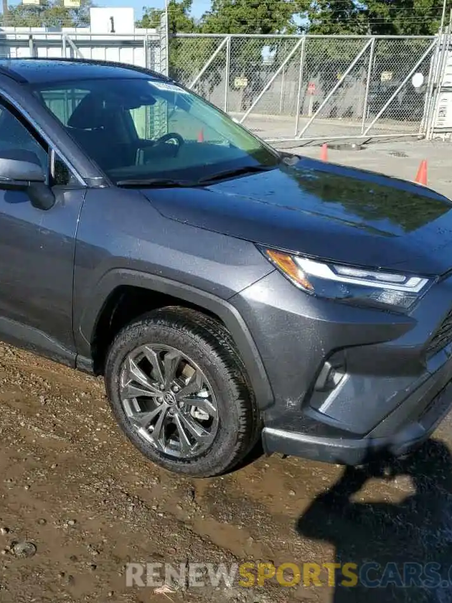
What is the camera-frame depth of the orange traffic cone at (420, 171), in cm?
851.6
